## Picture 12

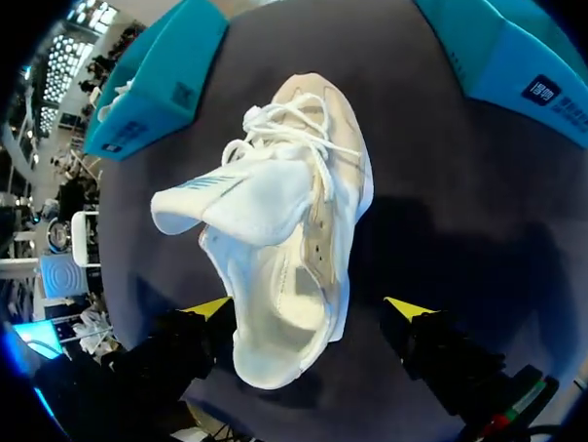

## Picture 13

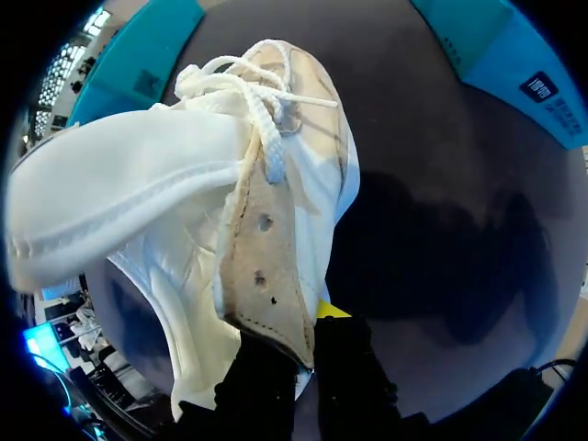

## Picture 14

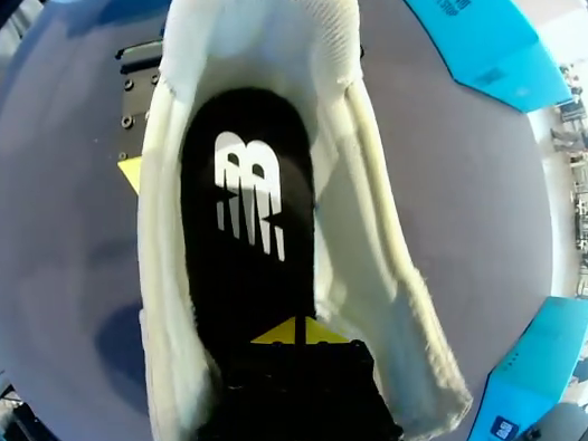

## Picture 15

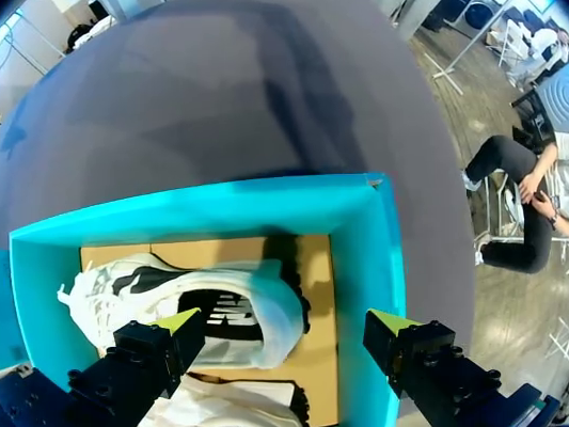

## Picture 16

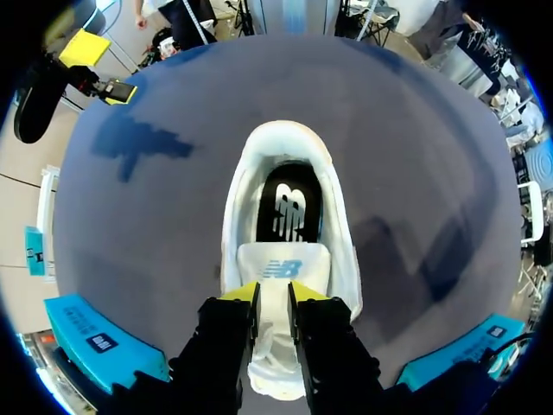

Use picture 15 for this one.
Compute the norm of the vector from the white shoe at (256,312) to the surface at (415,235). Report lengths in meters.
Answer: Around 0.23 m.
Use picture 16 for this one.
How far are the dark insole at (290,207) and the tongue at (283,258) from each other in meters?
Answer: Around 0.06 m.
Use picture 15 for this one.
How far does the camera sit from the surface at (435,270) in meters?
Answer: Around 0.25 m.
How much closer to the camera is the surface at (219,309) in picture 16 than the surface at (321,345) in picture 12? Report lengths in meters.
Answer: 0.05 m.
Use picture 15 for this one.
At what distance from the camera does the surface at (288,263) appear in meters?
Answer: Around 0.24 m.
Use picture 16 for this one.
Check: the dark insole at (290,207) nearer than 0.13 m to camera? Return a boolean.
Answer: False
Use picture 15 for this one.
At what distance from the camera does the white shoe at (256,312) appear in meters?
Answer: Around 0.13 m.
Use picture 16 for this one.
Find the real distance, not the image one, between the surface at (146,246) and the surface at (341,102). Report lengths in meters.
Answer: Around 0.36 m.
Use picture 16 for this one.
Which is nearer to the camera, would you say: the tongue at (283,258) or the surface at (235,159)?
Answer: The tongue at (283,258).
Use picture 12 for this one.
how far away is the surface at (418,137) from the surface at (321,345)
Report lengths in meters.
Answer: Around 0.22 m.
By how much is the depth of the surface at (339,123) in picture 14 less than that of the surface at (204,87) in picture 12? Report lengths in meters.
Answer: 0.23 m.
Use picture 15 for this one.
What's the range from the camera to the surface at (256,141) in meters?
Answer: Around 0.27 m.
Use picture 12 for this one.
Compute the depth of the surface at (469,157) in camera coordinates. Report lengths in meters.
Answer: Around 0.16 m.
